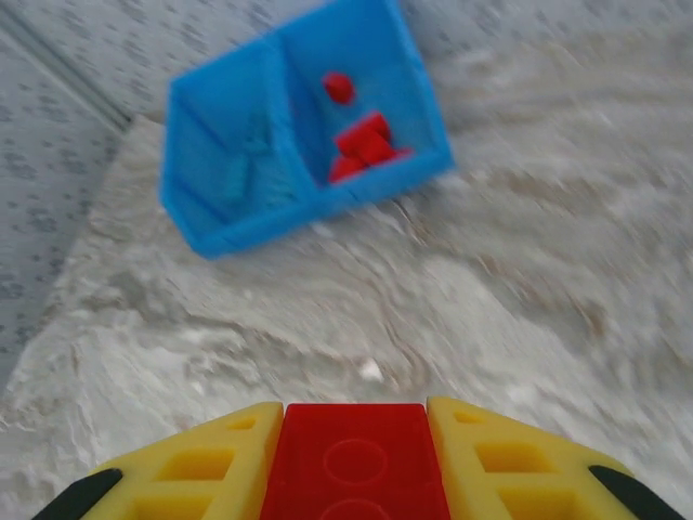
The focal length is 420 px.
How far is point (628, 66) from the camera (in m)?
0.446
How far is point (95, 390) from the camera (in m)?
0.517
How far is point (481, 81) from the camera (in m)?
0.510
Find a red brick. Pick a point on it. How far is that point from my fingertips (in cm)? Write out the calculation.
Where the fingertips would meet: at (352, 420), depth ≈ 9.3 cm
Red brick: at (354, 481), depth ≈ 7.1 cm
Forward = object depth - fingertip depth = 7.1 - 9.3 = -2.2 cm
Right of the fingertips ≈ 0.0 cm
Down from the fingertips ≈ 0.2 cm
Straight-line distance = sqrt(forward^2 + right^2 + down^2) = sqrt((-2.2)^2 + 0.0^2 + 0.2^2) = 2.2 cm
